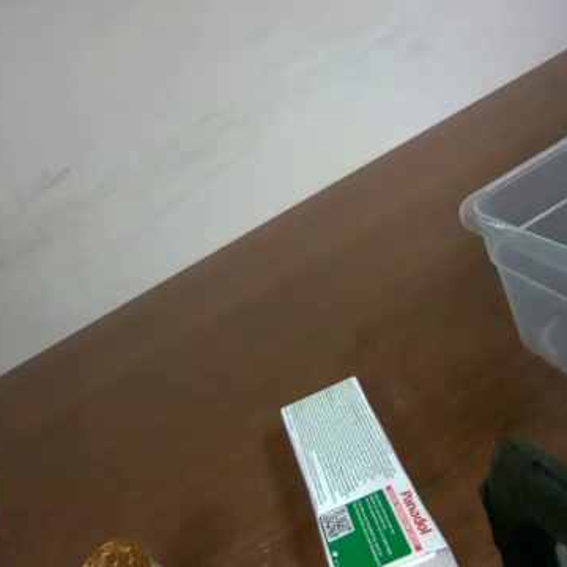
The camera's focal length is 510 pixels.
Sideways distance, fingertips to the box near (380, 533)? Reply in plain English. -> Taken left-right from the claw, the box near (380, 533) is located 0.061m right.
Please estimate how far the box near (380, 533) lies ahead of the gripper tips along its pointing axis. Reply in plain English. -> Ignoring sideways offset, the box near (380, 533) is ahead of the fingertips along the gripper's axis by 0.084m.
